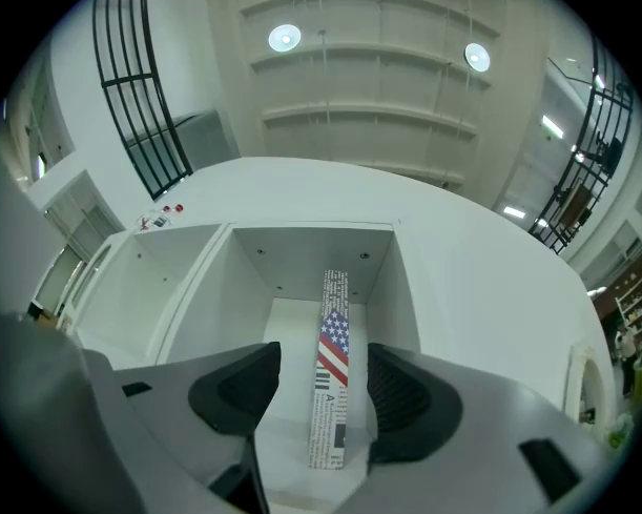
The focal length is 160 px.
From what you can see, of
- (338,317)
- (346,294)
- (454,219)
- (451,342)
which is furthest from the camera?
(454,219)

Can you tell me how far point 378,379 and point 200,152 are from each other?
4.678m

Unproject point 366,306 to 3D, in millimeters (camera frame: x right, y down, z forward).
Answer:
(120, 130, 404)

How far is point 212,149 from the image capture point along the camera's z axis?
2819mm

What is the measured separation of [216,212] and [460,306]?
3.833ft

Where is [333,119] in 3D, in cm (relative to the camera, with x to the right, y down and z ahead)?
(29.5, -326.1, 314.9)

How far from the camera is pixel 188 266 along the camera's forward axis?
1.327 feet

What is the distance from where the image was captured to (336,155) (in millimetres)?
3852

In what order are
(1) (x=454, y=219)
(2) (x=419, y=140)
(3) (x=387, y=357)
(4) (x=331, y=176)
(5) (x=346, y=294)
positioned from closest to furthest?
1. (3) (x=387, y=357)
2. (5) (x=346, y=294)
3. (1) (x=454, y=219)
4. (4) (x=331, y=176)
5. (2) (x=419, y=140)

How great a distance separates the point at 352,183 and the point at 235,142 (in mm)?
3268

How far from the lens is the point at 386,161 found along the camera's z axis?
12.448 ft

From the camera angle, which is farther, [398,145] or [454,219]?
[398,145]

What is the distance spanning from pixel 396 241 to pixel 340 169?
1122 millimetres

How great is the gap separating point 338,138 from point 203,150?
3234 mm

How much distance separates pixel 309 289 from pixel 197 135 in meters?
4.414

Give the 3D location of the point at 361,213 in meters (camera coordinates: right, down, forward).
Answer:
(0.184, -0.195, 0.701)

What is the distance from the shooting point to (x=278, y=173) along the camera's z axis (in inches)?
45.08

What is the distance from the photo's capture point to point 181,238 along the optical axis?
315 mm

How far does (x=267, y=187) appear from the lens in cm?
97.1

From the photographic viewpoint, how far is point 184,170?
5.912 ft

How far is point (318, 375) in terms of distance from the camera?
0.522 ft

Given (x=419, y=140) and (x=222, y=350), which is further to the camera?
(x=419, y=140)

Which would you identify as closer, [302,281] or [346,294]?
[346,294]
